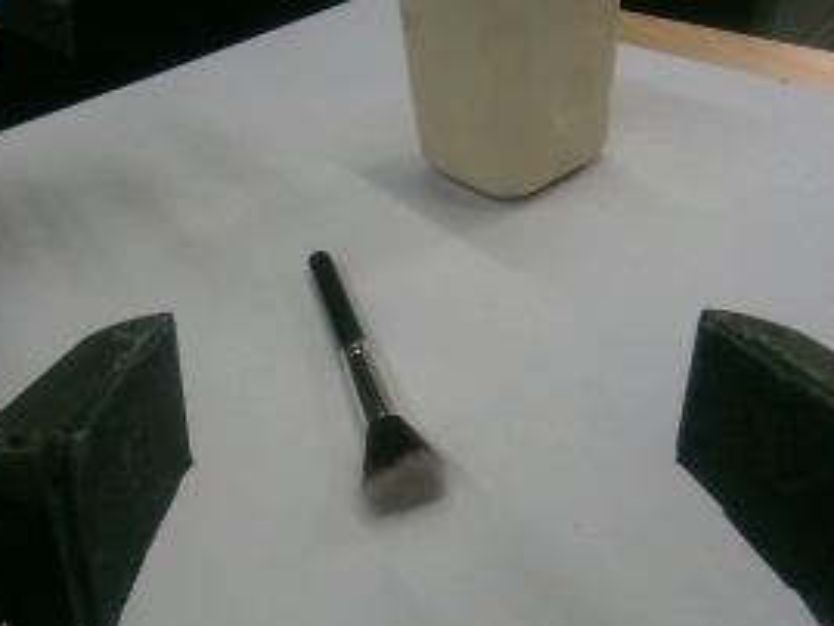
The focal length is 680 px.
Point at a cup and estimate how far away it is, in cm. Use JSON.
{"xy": [513, 85], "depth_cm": 29.5}
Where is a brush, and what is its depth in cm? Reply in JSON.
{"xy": [361, 382], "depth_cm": 25.3}
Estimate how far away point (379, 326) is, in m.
0.288
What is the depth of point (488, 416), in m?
0.242
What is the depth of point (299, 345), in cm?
28.7
